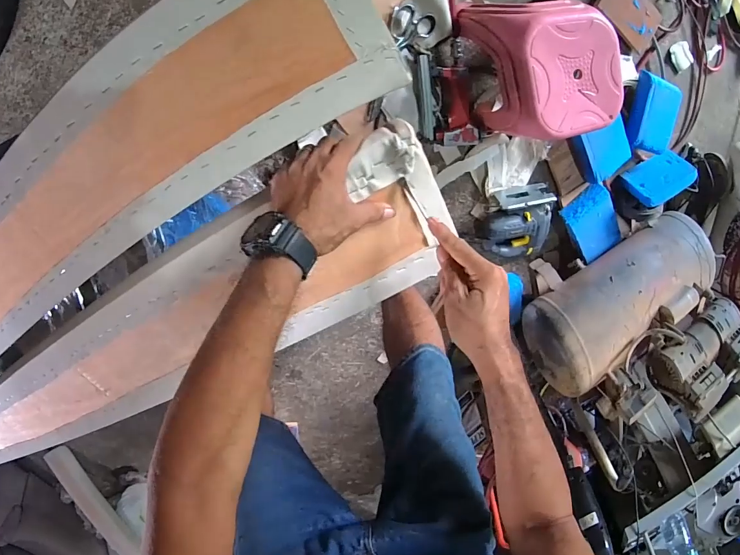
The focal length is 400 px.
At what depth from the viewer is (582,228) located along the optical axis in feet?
3.035

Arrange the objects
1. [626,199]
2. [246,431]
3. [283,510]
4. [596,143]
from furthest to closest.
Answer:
[626,199] > [596,143] > [283,510] > [246,431]

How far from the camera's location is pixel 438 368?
22.83 inches

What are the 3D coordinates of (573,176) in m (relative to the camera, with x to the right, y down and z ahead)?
(0.522, -0.254, 0.894)

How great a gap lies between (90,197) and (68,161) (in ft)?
0.162

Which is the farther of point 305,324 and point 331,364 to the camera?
point 331,364

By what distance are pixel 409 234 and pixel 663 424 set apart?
1.041m

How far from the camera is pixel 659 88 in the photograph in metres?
0.708

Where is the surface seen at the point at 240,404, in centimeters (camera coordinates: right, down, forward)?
(-9.9, 10.0, 28.6)

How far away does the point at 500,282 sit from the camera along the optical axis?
382 millimetres

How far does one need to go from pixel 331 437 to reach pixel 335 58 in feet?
4.604

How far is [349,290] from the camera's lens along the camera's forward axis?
0.502m

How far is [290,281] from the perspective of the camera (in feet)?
1.120

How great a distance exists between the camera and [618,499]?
176.1 cm

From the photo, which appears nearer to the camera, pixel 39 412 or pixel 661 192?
pixel 39 412

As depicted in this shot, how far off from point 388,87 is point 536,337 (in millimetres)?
760

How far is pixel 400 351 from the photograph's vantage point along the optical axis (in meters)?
0.668

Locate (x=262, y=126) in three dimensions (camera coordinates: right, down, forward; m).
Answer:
(-0.100, -0.144, 0.349)

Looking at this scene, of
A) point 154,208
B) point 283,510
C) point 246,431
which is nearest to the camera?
point 246,431

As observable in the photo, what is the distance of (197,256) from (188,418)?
0.724 ft

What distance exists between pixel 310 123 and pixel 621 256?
0.888 m

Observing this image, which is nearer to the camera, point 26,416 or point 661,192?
point 26,416

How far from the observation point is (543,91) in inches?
22.53
